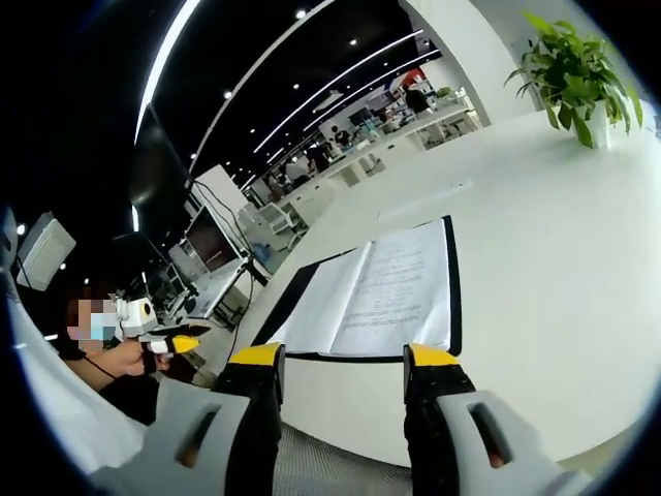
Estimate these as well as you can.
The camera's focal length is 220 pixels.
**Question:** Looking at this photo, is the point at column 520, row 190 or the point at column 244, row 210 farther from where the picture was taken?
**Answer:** point at column 244, row 210

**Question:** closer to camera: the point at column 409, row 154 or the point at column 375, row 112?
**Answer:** point at column 409, row 154

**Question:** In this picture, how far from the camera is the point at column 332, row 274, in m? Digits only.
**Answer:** 0.54

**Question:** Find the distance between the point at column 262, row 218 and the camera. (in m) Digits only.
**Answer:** 3.56

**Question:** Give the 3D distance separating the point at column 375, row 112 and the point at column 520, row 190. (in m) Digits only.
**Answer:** 5.17

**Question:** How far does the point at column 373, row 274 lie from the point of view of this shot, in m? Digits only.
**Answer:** 0.42

